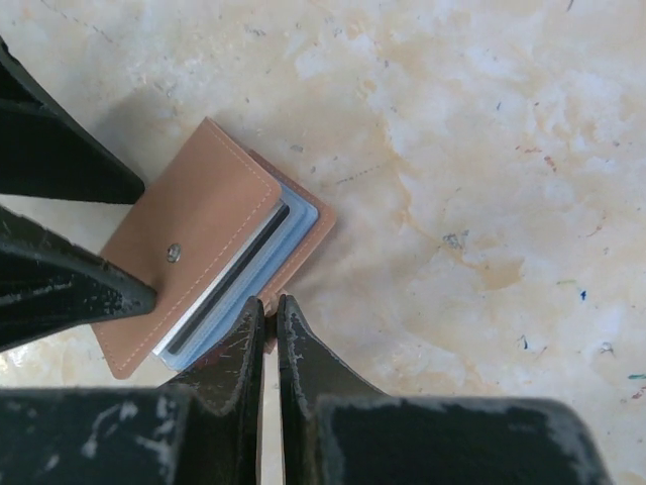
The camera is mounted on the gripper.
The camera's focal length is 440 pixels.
So how far away from us is the spot at (199, 465) in this picture? Reply in plain English.
The estimated depth of the spot at (199, 465) from the camera is 3.9 centimeters.
So how far away from us is the spot at (420, 306) in this picture? Reply in plain English.
In this image, the depth of the spot at (420, 306) is roughly 21.2 centimeters.
Would the spot at (278, 443) be farther from the viewpoint than the spot at (231, 296)? (yes/no)
yes
